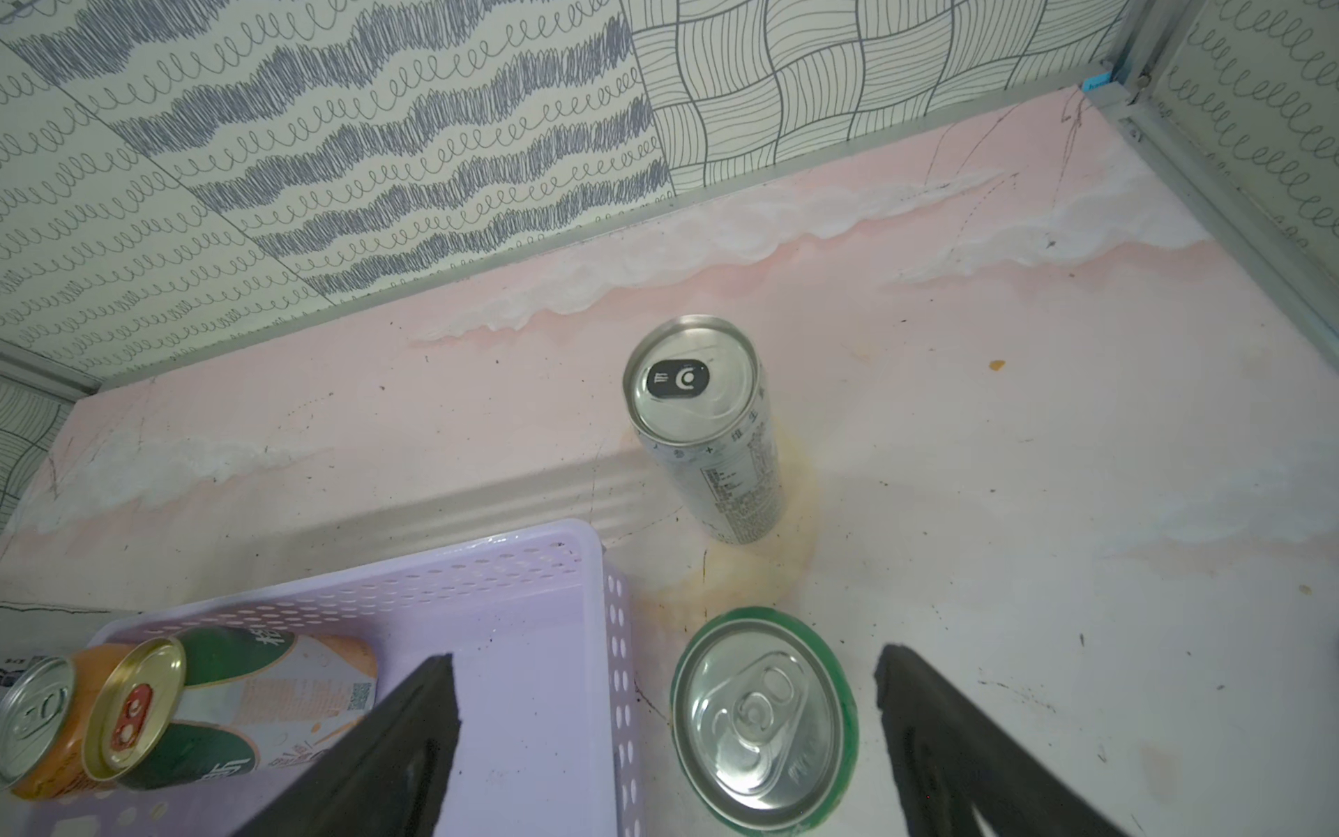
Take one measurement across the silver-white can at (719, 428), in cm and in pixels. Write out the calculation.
Real span ≈ 4.8 cm
Endpoints: (646, 448), (770, 415)
Span in the image = sqrt((770 - 646)^2 + (448 - 415)^2) = 128 px
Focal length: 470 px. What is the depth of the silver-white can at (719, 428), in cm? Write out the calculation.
Distance = focal length * real span / span in the image = 470 * 4.8 / 128 = 17.6 cm
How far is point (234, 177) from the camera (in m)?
0.41
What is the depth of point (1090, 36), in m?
0.39
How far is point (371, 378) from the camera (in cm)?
45.4
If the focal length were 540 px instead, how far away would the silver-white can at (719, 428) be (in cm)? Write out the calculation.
Distance = focal length * real span / span in the image = 540 * 4.8 / 128 = 20.2 cm
